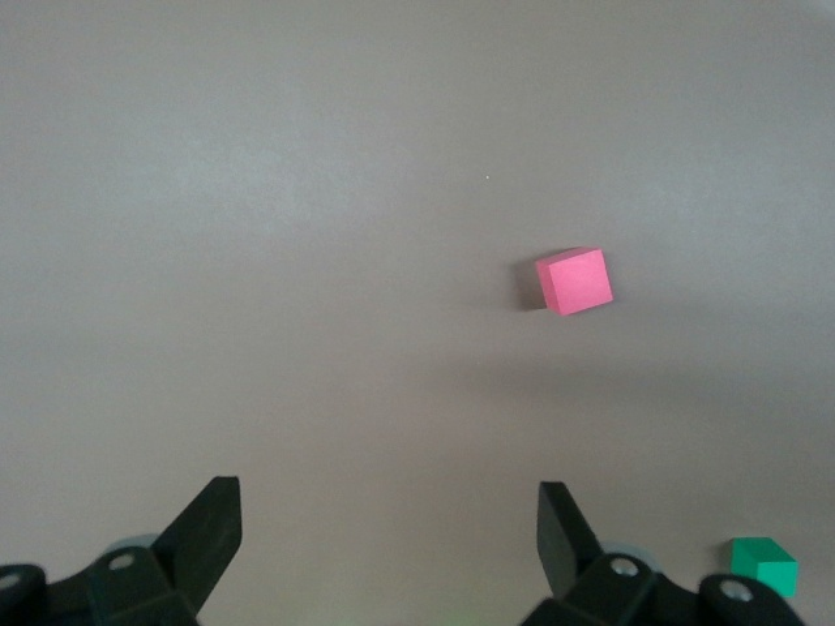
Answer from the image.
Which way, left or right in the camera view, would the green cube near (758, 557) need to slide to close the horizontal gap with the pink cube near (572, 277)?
Left.

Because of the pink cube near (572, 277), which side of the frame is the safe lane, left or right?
Left.

